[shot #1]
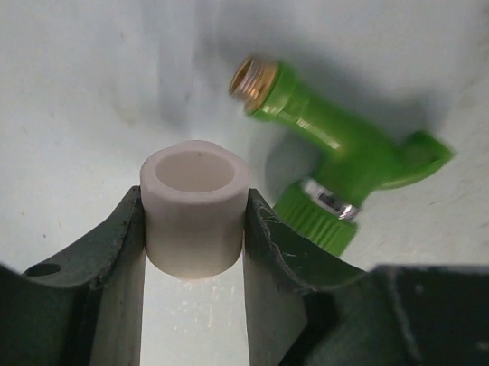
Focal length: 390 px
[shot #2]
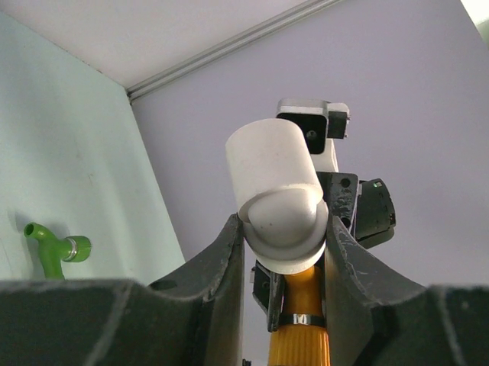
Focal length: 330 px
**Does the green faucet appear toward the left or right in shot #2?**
Left

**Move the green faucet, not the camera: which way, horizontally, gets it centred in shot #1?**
Left

